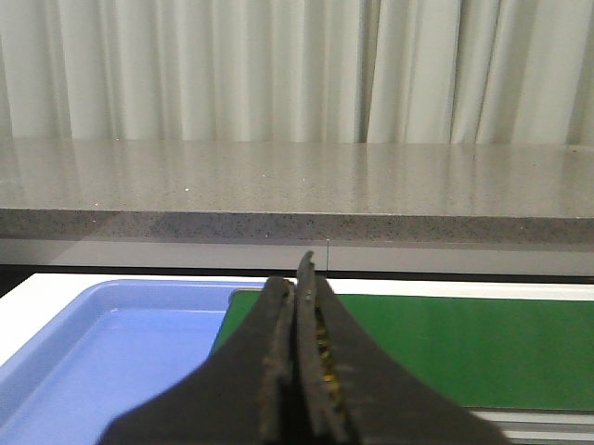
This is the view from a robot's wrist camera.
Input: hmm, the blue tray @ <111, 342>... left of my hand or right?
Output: Left
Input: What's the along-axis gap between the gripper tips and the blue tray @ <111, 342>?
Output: 288 mm
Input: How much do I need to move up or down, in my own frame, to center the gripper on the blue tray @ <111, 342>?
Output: Down: 219 mm
